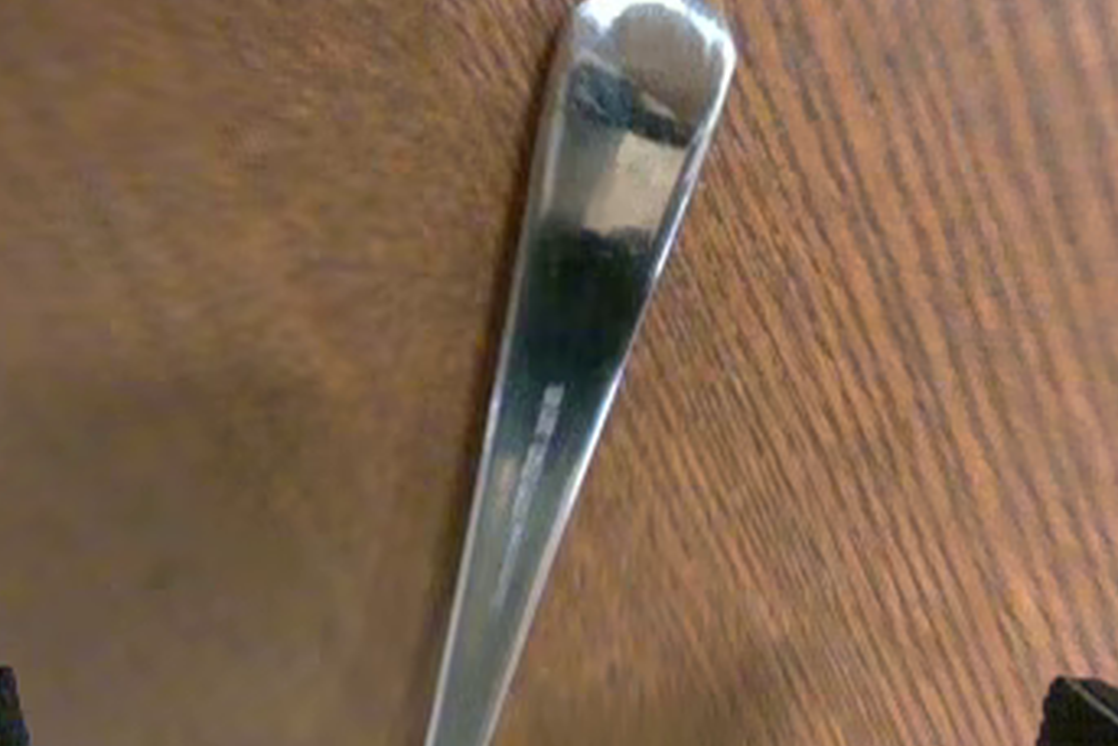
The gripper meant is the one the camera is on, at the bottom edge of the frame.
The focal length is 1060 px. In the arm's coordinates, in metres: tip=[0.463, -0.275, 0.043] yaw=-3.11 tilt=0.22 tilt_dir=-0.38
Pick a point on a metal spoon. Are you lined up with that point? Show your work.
Metal spoon: pixel (640, 70)
Spot straight below the gripper: (592, 489)
Error right in the picture ~ 0.004 m
Error up in the picture ~ 0.054 m
Picture right, in the arm's axes = (cos(yaw), sin(yaw)) = (cos(-3.11), sin(-3.11)) = (-1.000, -0.032)
Picture up, in the arm's axes = (-sin(yaw), cos(yaw)) = (0.032, -1.000)
Move = error right * picture right + error up * picture up = 0.004 * (-1.000, -0.032) + 0.054 * (0.032, -1.000) = (-0.002, -0.054) m
Target = tip + move = (0.463, -0.275) + (-0.002, -0.054) = (0.461, -0.329) m
Distance to move = sqrt((-0.002)**2 + (-0.054)**2) = 0.054 m
Lined up (within 0.02 m)? 0.054 >= 0.02, so no
